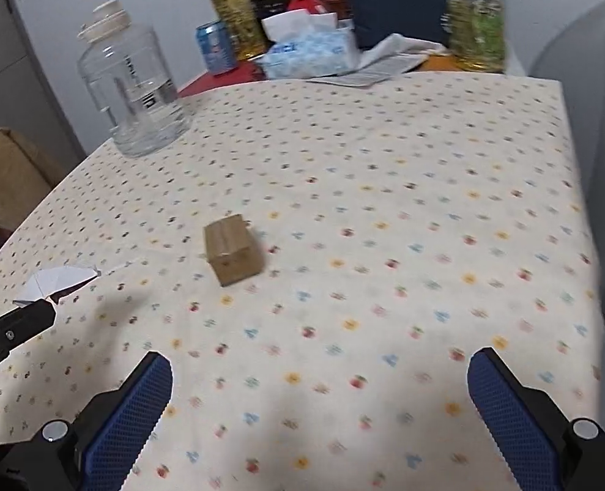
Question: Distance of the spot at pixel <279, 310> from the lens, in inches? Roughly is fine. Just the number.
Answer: 10

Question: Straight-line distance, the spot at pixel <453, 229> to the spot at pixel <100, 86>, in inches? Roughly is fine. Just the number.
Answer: 18

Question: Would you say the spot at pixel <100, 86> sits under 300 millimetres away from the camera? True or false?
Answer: False.

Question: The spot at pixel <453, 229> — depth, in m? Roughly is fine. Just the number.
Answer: 0.25

